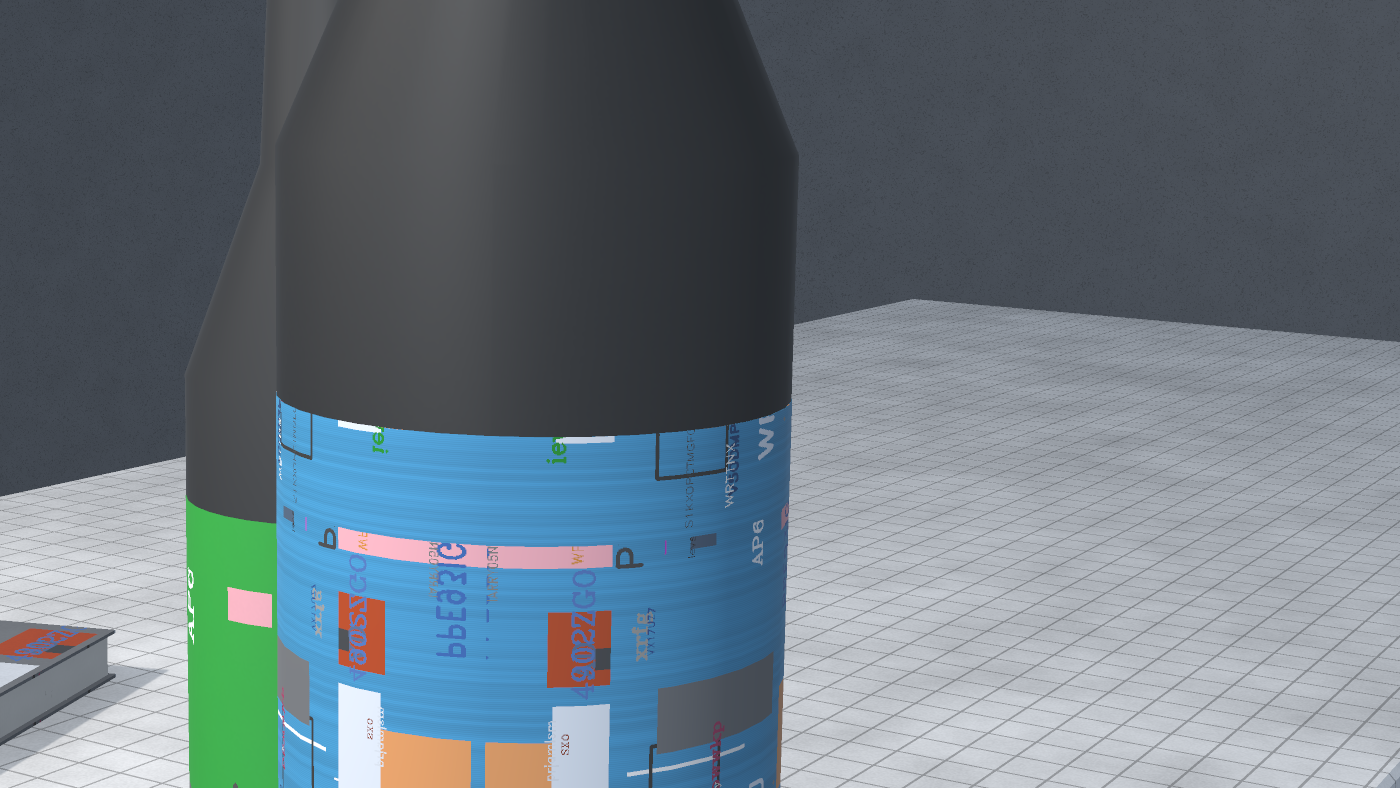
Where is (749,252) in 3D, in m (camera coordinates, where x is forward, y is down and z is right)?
(0.311, -0.019, 0.007)

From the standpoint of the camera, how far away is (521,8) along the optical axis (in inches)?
11.79

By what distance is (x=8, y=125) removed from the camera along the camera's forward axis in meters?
4.306

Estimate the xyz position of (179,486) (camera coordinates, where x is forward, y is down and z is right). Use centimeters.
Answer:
(99.0, 4.0, -22.7)

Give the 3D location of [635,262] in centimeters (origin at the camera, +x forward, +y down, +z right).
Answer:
(29.9, -1.7, -0.9)

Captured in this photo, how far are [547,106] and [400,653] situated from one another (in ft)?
0.251

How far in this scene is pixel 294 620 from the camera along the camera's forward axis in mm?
323

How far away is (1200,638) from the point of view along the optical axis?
2.562ft

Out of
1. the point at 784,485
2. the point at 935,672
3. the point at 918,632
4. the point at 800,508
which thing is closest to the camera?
the point at 784,485

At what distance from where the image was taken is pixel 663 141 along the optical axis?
30.0 centimetres

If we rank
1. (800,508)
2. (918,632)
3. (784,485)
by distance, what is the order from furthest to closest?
(800,508)
(918,632)
(784,485)

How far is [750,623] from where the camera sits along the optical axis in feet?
1.058

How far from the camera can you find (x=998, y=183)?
143.71 inches

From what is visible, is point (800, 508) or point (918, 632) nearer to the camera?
point (918, 632)

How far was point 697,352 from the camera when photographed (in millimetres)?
307

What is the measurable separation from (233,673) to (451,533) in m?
0.125

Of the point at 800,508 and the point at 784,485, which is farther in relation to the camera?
the point at 800,508

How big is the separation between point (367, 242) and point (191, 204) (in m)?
4.001

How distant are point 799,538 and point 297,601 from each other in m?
0.606

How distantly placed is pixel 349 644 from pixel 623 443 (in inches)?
1.90

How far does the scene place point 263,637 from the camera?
0.407m

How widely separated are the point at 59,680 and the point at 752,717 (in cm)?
40.1

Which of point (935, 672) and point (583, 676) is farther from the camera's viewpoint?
point (935, 672)
